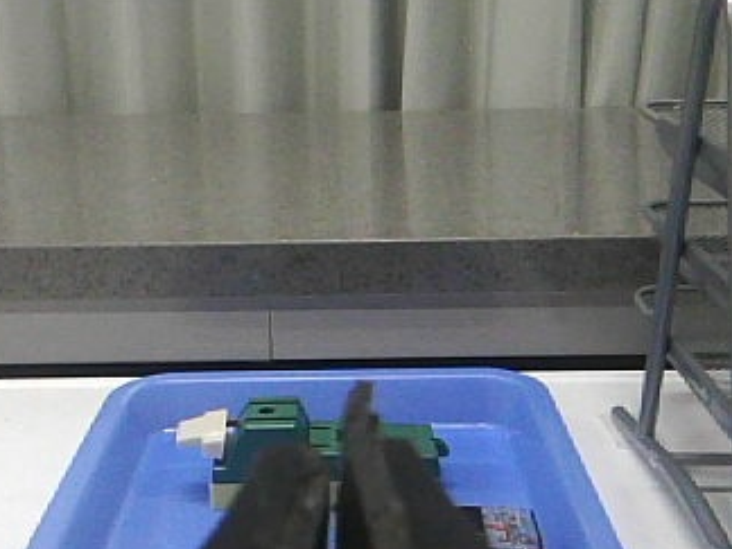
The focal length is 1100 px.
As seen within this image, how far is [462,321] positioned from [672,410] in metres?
0.155

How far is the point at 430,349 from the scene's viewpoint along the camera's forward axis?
77.2 cm

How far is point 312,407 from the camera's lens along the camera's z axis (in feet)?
2.217

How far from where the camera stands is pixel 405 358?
77.5 cm

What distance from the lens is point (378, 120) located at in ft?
3.991

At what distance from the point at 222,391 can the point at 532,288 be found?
223 mm

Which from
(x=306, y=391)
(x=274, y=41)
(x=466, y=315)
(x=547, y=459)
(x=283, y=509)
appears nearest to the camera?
(x=283, y=509)

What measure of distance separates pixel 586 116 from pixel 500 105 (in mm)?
112

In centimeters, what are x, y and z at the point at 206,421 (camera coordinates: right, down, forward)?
(-8.5, 7.8, 58.9)

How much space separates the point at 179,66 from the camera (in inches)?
50.74

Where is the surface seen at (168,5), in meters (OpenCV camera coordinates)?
(-0.226, -0.308, 1.259)

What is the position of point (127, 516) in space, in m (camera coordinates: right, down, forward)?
(-0.124, 0.125, 0.573)

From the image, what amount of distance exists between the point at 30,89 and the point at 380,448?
1.244 m

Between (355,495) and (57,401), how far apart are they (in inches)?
25.47

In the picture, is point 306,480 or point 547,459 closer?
point 306,480

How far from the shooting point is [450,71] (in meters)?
1.294

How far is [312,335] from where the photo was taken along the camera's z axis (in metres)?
0.766

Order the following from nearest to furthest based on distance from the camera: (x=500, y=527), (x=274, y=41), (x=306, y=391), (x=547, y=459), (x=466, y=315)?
1. (x=500, y=527)
2. (x=547, y=459)
3. (x=306, y=391)
4. (x=466, y=315)
5. (x=274, y=41)

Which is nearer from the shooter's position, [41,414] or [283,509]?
[283,509]

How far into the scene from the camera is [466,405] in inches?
26.77

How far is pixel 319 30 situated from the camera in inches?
50.25

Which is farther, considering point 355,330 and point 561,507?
point 355,330

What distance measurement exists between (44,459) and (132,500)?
85mm
